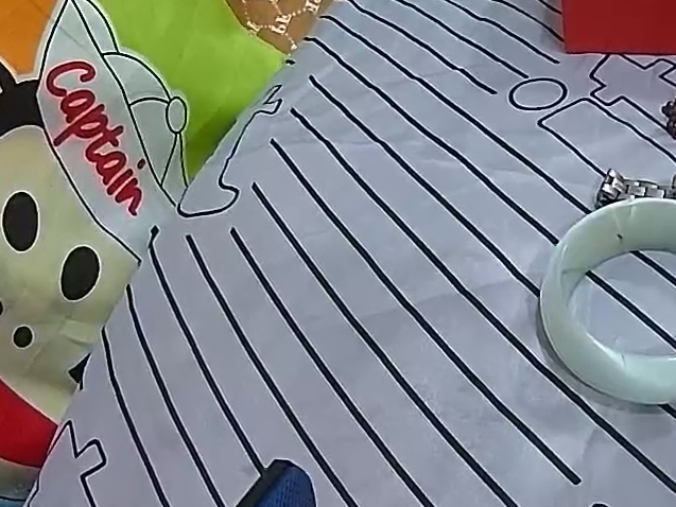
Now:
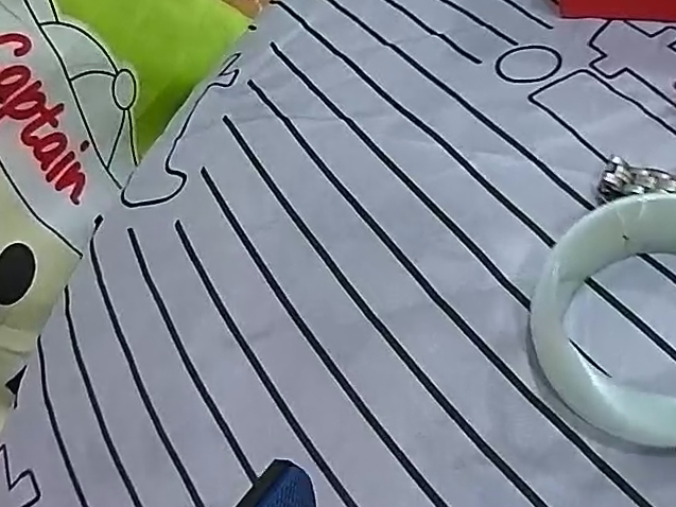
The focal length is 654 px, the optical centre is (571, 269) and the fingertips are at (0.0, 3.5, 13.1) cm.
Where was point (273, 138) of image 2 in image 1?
[316, 158]
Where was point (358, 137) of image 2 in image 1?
[392, 158]
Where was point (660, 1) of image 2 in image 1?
[653, 36]
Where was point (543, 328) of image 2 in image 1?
[551, 311]
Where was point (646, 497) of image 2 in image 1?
[638, 447]
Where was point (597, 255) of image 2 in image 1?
[596, 252]
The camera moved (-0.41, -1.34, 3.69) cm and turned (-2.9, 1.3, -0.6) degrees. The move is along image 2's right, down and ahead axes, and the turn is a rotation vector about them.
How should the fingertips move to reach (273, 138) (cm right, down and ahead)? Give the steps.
In image 1: (316, 158)
Lens distortion: too large to triangulate
Depth ≈ 22.8 cm
Right of the camera ≈ -11.4 cm
Down from the camera ≈ -5.0 cm
From the fingertips = (right, down, depth) − fingertips = (-11.4, -5.0, 22.8) − (0.0, 3.5, 13.1) = (-11.4, -8.5, 9.7) cm
Would the fingertips close on that exact spot? no
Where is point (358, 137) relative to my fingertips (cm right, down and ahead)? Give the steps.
In image 1: (392, 158)
Lens distortion: too large to triangulate
Depth ≈ 22.7 cm
Right of the camera ≈ -7.8 cm
Down from the camera ≈ -4.8 cm
From the fingertips = (right, down, depth) − fingertips = (-7.8, -4.8, 22.7) − (0.0, 3.5, 13.1) = (-7.8, -8.3, 9.6) cm
Would the fingertips close on that exact spot? no
